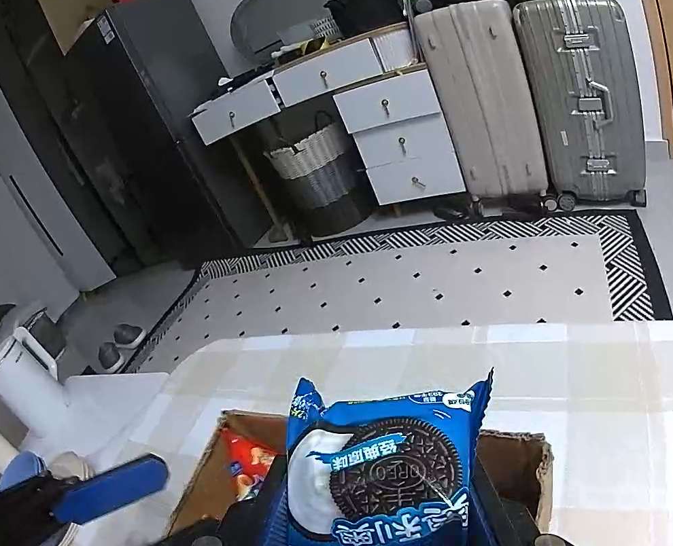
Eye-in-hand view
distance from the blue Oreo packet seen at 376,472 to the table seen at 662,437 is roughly 0.27 m
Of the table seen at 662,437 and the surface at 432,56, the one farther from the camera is the surface at 432,56.
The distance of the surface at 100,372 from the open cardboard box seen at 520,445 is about 2.20 m.
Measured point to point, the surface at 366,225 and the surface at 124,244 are 1.84 m apart.
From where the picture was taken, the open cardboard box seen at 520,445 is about 0.17 m away.
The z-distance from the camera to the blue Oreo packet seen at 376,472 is 0.09 m.
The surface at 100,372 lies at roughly 1.89 m from the camera.
